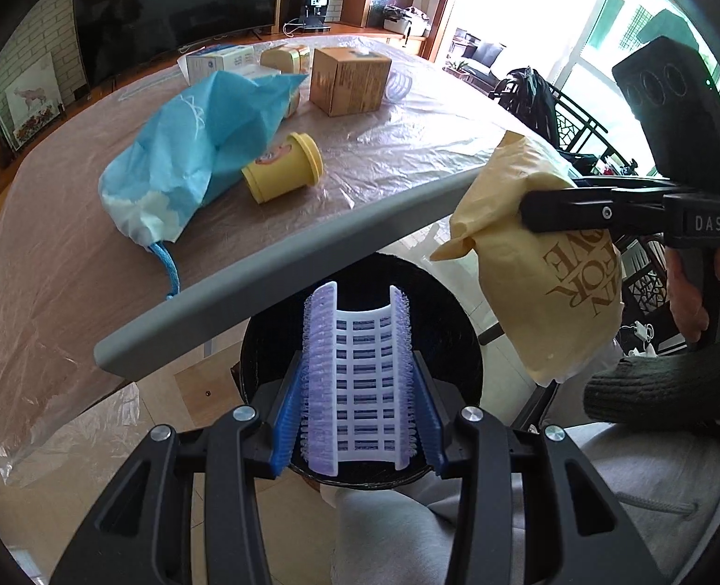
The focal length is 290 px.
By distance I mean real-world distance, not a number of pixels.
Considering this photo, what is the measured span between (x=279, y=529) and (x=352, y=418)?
0.843 metres

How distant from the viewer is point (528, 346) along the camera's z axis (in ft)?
0.378

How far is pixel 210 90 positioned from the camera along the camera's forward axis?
0.362 ft

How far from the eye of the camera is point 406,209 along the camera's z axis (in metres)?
0.147

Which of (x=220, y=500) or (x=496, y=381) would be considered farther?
(x=496, y=381)

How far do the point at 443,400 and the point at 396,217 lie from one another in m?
0.100

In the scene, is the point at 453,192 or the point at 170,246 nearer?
the point at 170,246

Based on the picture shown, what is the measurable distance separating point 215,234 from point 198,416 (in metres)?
0.395

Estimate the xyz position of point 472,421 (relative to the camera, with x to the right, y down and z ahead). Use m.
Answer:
(0.030, 0.034, 0.066)

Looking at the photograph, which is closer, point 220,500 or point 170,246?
point 220,500

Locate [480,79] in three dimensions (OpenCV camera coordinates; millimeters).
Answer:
(1187, -2079, 2036)

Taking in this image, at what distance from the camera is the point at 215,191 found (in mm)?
142

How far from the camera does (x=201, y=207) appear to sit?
145 millimetres

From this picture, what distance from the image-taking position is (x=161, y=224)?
106mm

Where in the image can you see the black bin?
(265, 343)

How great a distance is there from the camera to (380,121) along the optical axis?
21.8 cm

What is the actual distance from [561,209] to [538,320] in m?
0.050

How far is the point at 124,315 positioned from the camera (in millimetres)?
108

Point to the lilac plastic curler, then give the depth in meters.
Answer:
[359,380], 0.090 meters
